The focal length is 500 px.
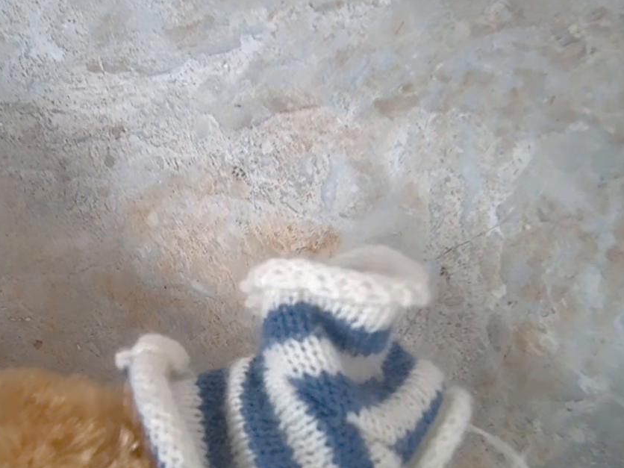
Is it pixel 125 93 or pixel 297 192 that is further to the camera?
pixel 125 93

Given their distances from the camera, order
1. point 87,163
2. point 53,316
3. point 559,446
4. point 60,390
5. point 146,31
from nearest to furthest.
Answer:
point 60,390 < point 559,446 < point 53,316 < point 87,163 < point 146,31

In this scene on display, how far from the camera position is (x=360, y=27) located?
0.236 meters

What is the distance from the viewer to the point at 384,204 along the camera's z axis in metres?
0.208

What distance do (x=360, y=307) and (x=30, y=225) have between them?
0.175 meters

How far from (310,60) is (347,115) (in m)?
0.029

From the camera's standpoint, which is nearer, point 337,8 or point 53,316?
point 53,316

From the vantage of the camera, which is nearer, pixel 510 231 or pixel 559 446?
pixel 559 446

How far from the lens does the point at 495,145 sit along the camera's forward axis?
0.214m

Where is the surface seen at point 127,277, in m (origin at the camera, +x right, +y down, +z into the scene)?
(-0.079, 0.017, 0.203)

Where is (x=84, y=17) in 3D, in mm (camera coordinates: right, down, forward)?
(-110, -94, 250)

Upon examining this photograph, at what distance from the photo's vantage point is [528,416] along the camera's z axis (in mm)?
178

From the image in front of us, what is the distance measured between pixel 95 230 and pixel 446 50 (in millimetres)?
159

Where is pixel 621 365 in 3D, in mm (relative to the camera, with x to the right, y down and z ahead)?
(102, 43, 184)

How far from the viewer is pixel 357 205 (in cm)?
20.9

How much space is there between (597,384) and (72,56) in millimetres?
252

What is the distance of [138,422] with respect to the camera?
87 mm

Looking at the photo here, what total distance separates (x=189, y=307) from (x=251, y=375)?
4.35 inches

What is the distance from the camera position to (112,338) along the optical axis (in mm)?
194

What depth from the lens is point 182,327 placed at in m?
0.194

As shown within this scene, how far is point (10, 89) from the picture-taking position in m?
0.239

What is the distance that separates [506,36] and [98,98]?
0.562ft

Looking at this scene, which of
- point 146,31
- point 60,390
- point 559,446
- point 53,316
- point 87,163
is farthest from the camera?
point 146,31
